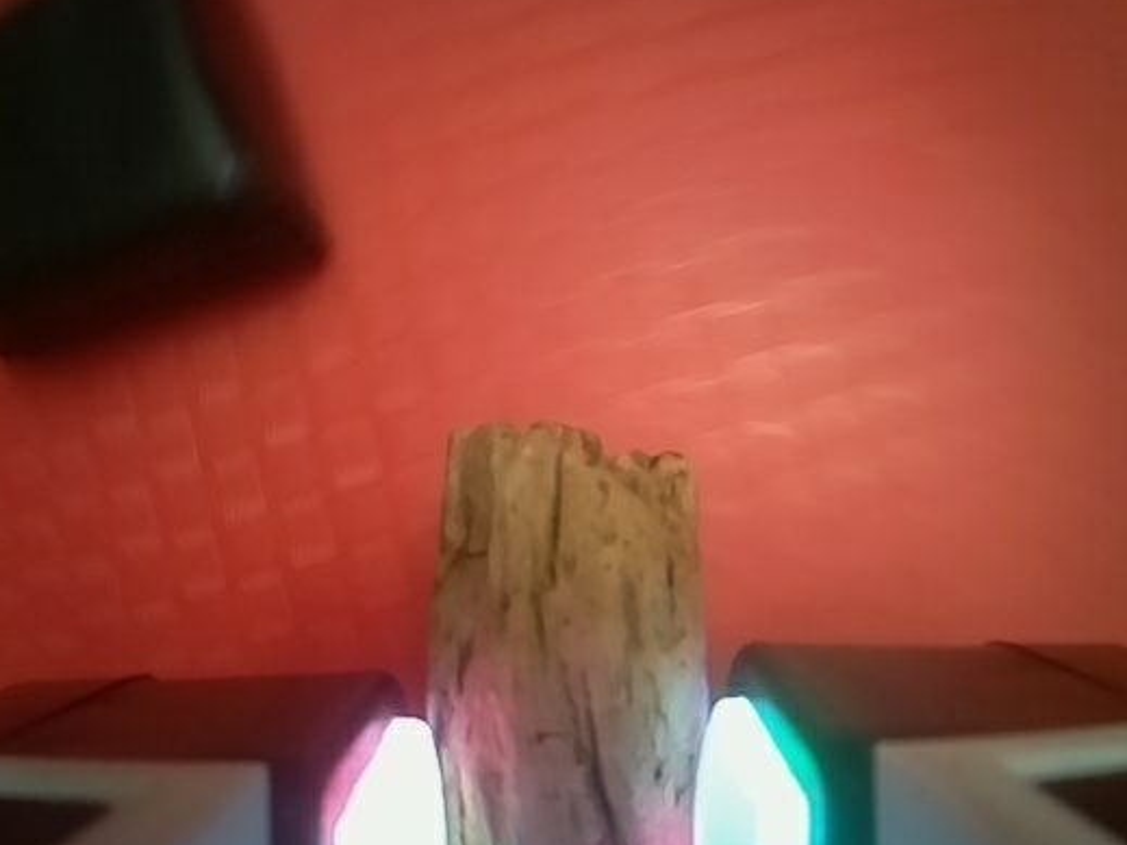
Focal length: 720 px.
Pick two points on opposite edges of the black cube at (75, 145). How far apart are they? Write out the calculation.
True size: about 4.1 cm
Opposite edges: (19, 0), (141, 316)
Size in pixels = sqrt((141 - 19)^2 + (316 - 0)^2) = 339 px
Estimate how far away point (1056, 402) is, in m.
0.087
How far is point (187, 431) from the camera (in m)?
0.093
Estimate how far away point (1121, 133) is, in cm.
9.0
